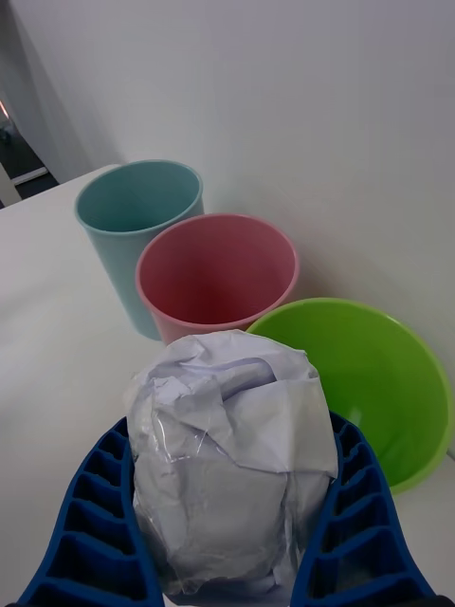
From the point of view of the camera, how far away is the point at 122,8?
24.07 inches

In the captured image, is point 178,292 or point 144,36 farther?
point 144,36

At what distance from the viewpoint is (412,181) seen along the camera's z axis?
33.7cm

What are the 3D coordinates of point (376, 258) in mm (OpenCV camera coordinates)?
(172, -54, 418)

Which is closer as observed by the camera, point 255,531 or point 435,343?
point 255,531

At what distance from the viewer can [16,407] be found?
0.54m

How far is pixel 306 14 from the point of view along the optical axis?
34.8 centimetres

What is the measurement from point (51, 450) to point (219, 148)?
496mm

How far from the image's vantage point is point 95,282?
696 millimetres

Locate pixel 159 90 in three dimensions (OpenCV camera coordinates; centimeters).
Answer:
(-11.1, -37.4, 64.0)

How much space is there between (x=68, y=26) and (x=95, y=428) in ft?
2.85

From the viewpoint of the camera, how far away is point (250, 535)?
90 mm

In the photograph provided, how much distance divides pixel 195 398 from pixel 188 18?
56.7cm

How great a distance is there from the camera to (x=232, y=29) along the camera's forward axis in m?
0.43

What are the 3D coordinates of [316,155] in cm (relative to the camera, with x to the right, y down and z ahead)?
(10.5, -17.1, 41.9)

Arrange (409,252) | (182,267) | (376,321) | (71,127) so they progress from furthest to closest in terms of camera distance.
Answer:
(71,127) > (182,267) > (409,252) > (376,321)

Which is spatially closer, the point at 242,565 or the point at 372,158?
the point at 242,565

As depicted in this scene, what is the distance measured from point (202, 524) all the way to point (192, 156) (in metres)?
0.65

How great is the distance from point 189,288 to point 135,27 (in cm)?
46.3

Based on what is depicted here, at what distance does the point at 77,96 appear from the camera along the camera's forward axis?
98.9 centimetres

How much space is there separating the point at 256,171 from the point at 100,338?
35.6cm

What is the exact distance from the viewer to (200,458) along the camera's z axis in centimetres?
9.1

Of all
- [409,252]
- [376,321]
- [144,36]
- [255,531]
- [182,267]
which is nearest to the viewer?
[255,531]
